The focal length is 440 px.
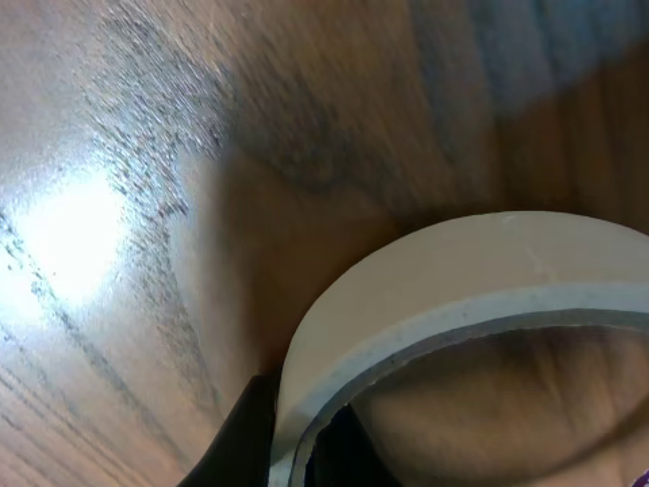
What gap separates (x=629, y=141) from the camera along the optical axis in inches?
3.18

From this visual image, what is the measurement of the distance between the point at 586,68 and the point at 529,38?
0.011 meters

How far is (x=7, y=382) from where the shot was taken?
0.090 meters

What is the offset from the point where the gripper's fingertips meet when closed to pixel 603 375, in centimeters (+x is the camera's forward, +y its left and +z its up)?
(1.2, -7.4, 0.3)

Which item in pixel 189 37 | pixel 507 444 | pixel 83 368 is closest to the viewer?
pixel 189 37

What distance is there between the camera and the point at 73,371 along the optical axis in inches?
3.57

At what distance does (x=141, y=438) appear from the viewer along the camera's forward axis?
0.334ft

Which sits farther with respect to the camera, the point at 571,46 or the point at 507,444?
the point at 507,444

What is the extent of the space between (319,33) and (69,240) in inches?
2.23

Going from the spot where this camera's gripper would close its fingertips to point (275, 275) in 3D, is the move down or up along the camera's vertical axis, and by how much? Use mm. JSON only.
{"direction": "up", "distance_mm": 28}

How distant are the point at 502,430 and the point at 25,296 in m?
0.114

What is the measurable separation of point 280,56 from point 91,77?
30 millimetres

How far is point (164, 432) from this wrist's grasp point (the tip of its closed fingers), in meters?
0.032

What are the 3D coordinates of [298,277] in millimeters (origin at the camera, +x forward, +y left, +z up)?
(86, 5, -7)

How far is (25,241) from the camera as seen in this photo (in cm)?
7.6

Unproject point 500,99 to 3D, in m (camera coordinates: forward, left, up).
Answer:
(0.075, -0.029, 0.024)

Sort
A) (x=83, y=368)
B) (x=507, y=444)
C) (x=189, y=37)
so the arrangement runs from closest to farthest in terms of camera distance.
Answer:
(x=189, y=37), (x=83, y=368), (x=507, y=444)

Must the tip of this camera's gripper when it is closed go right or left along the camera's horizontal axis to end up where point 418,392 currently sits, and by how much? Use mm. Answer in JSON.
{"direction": "right", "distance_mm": 30}

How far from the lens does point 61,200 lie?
0.074 meters

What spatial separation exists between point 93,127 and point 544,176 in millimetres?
78

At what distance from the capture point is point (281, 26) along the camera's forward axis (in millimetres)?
66

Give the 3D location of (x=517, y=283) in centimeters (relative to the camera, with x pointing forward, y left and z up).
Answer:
(6.0, -2.5, -0.5)

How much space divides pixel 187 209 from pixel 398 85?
0.041 m

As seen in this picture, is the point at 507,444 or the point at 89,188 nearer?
the point at 89,188

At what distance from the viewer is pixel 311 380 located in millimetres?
68

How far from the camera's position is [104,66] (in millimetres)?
65

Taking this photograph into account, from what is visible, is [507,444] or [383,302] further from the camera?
[507,444]
